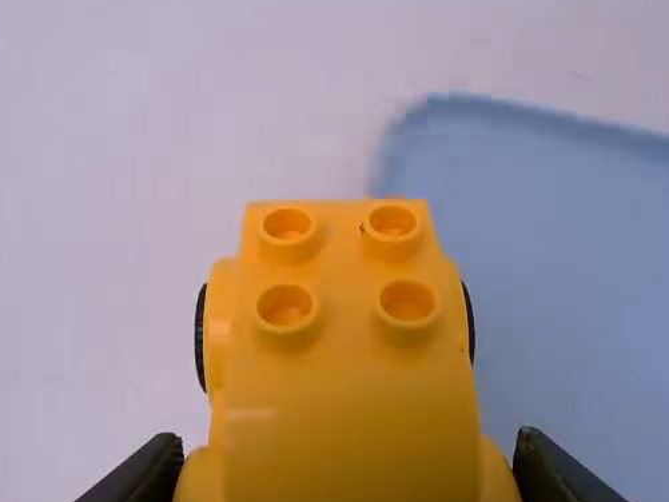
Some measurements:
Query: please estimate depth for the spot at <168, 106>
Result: The camera is 239 millimetres from the spot at <168, 106>.
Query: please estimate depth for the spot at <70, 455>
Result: The camera is 184 millimetres from the spot at <70, 455>.
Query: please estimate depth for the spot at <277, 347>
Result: The camera is 66 millimetres from the spot at <277, 347>.
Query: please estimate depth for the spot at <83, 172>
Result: The camera is 226 millimetres from the spot at <83, 172>.
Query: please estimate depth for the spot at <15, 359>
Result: The camera is 197 millimetres from the spot at <15, 359>.
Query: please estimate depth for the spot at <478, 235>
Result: The camera is 214 millimetres from the spot at <478, 235>.
